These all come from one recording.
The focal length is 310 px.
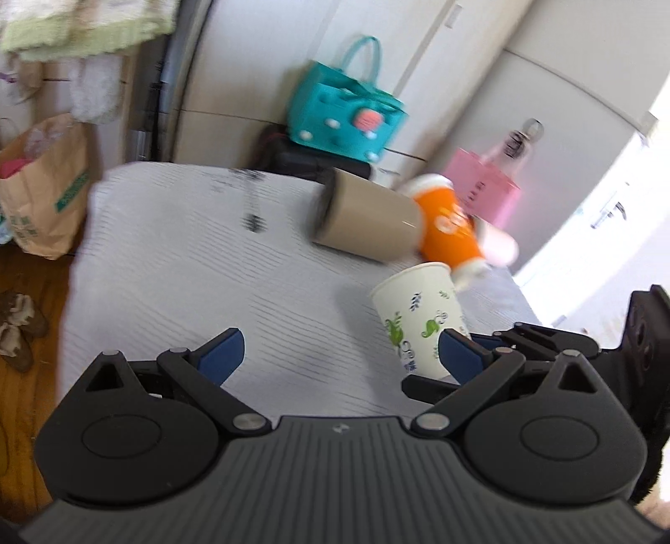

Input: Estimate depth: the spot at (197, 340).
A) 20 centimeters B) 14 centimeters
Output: A
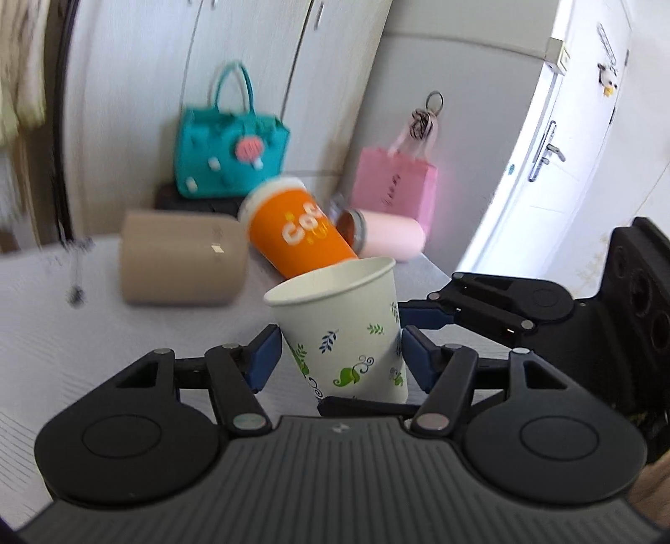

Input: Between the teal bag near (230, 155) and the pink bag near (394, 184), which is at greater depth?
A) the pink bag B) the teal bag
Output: A
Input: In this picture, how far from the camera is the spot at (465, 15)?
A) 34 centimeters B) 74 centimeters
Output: B
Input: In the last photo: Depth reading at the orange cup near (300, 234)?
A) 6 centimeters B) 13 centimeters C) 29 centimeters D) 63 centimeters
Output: C
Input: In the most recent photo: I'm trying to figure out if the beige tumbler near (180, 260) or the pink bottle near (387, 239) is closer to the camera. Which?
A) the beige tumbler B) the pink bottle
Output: A
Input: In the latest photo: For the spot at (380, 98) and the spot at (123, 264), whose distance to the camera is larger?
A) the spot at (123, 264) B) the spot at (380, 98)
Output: B
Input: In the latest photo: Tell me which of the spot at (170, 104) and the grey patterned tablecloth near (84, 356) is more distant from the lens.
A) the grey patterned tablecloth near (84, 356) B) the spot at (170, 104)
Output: B
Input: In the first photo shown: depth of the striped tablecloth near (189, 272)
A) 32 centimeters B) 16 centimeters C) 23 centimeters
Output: C
